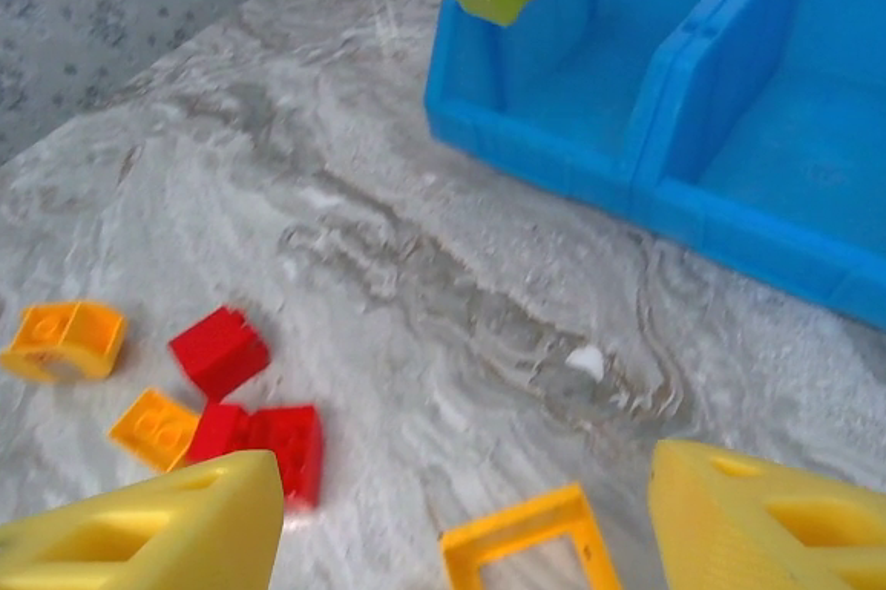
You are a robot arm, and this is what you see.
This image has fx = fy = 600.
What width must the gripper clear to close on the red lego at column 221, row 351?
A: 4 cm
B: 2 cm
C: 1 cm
A
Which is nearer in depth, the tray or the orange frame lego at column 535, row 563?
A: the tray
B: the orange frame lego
B
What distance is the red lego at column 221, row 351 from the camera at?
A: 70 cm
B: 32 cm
B
